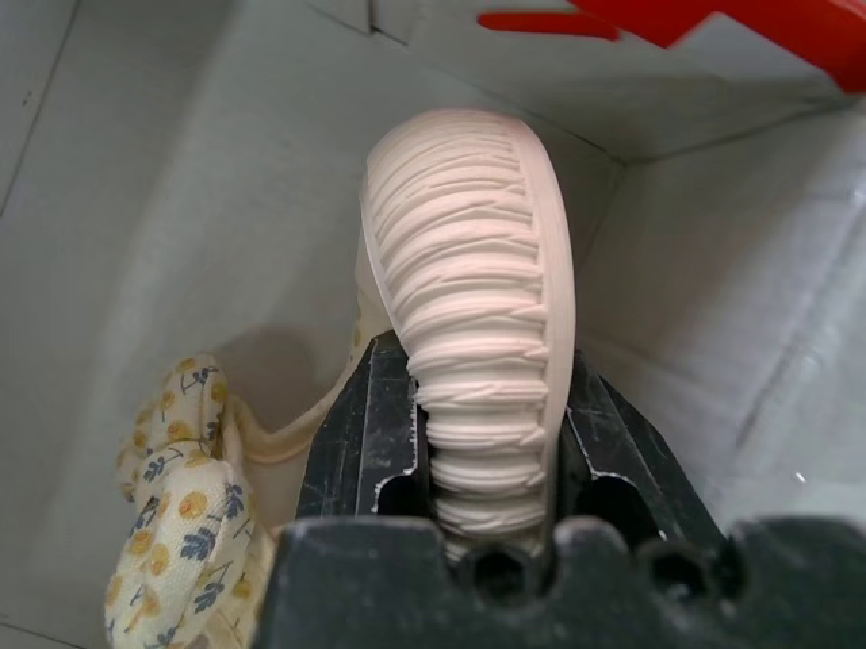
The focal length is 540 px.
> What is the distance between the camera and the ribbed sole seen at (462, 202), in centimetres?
6.9 cm.
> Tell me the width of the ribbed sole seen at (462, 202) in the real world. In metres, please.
0.022 m.
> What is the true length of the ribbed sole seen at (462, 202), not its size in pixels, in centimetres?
6.4 cm.
